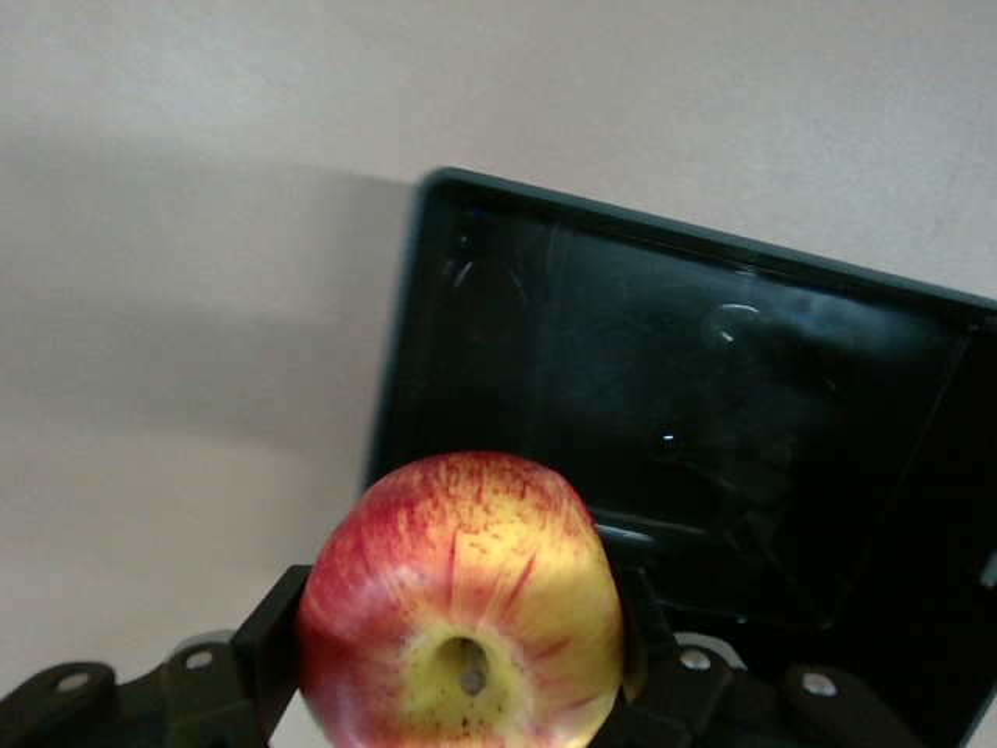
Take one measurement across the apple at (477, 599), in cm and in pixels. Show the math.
Physical size ≈ 6.6 cm
Endpoints: (302, 599), (617, 599)
Size in pixels = 617 - 302 = 315 px
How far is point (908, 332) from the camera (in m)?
0.338
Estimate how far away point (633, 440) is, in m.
0.355
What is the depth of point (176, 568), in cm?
38.0
